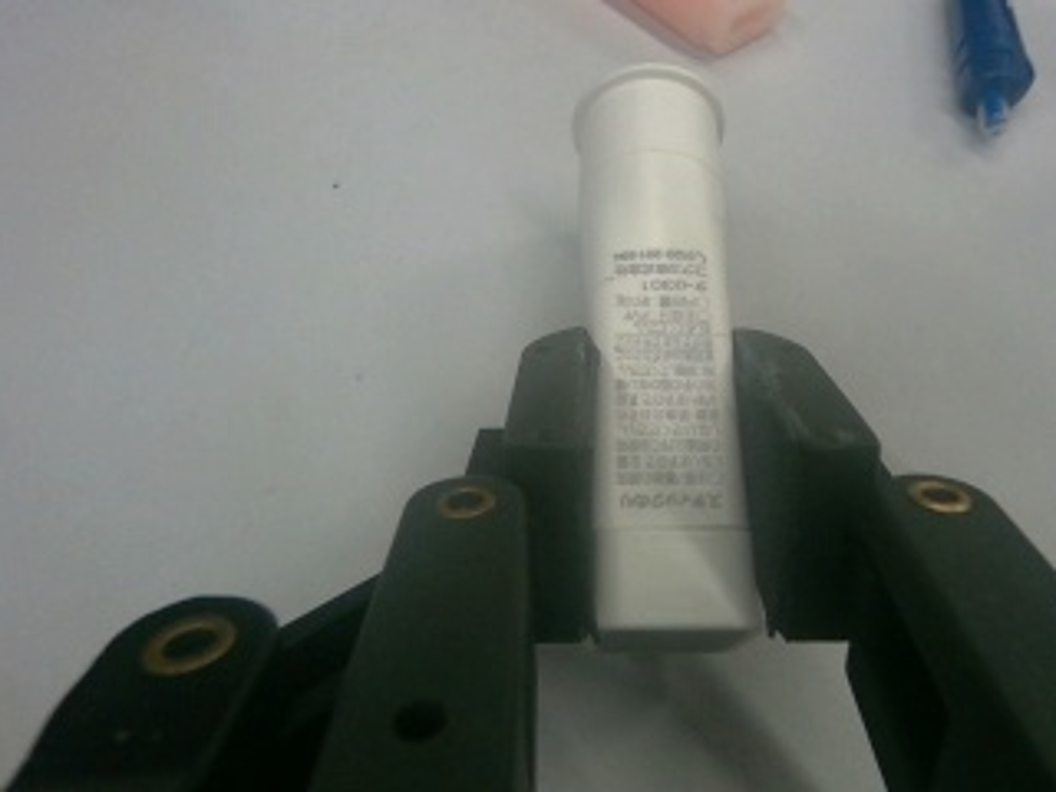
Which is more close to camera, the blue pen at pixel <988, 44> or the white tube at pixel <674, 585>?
Should be the white tube.
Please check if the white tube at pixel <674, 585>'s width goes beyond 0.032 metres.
No
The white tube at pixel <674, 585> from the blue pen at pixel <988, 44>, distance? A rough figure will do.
About 15 centimetres apart.
